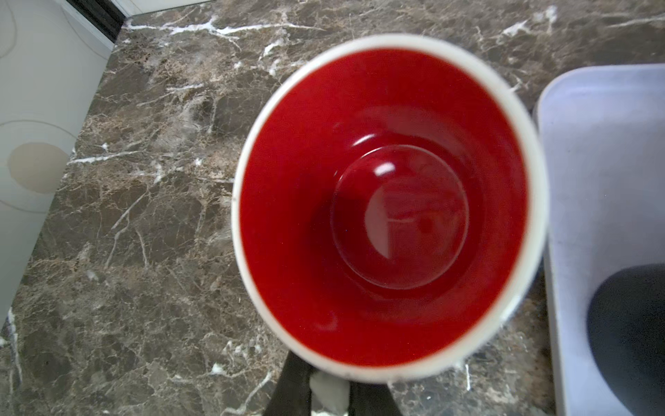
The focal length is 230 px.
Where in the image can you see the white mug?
[389,205]

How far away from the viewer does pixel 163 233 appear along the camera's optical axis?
0.673ft

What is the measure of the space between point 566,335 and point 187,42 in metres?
0.410

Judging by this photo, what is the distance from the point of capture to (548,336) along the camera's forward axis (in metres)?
0.132

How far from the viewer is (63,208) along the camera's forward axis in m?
0.239

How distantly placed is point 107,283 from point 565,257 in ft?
1.131

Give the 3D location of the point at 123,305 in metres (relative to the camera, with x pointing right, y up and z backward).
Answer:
(-0.173, -0.075, -0.195)

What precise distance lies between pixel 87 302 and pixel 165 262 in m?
0.081

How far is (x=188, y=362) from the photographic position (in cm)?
17.1

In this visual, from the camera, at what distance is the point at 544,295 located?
0.138 meters

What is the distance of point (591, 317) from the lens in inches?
5.01

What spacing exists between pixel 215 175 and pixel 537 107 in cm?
25.1

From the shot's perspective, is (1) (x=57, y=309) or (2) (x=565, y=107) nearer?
(2) (x=565, y=107)

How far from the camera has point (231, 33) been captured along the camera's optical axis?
25.8 centimetres

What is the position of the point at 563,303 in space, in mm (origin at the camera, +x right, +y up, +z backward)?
(134, -51, -133)

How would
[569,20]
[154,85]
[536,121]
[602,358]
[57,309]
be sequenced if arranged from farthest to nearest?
[154,85], [57,309], [569,20], [536,121], [602,358]

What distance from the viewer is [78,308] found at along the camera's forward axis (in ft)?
0.666

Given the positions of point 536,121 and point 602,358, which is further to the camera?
point 536,121
